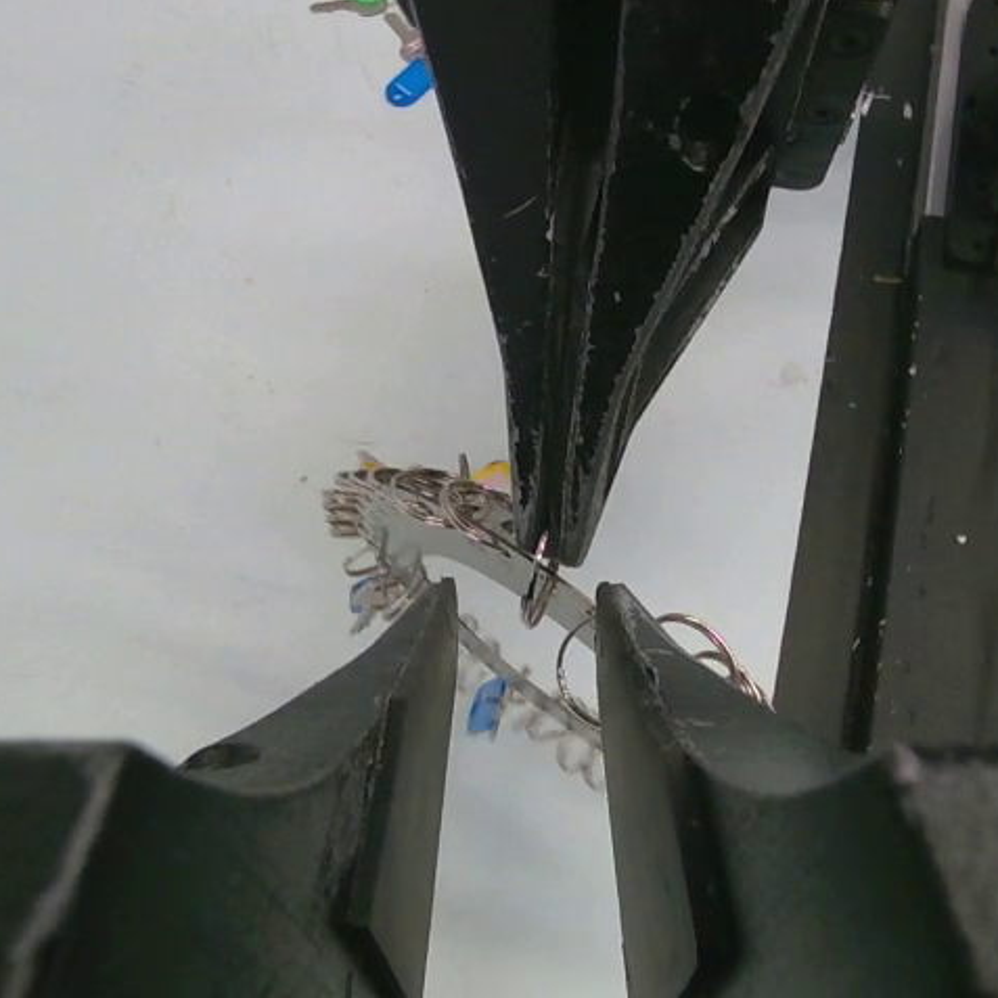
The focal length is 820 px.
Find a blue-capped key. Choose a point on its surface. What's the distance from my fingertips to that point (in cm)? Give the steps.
Where the fingertips would meet: pixel (522, 599), depth: about 14.9 cm
Blue-capped key: pixel (490, 699), depth: about 37.4 cm
Forward = object depth - fingertip depth = 37.4 - 14.9 = 22.5 cm
Right of the fingertips: about -1.7 cm
Down from the fingertips: about 7.2 cm
Distance = sqrt(forward^2 + right^2 + down^2) = sqrt(22.5^2 + (-1.7)^2 + 7.2^2) = 23.7 cm
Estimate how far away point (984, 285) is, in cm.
42.9
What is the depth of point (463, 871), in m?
0.349
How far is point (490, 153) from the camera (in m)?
0.114
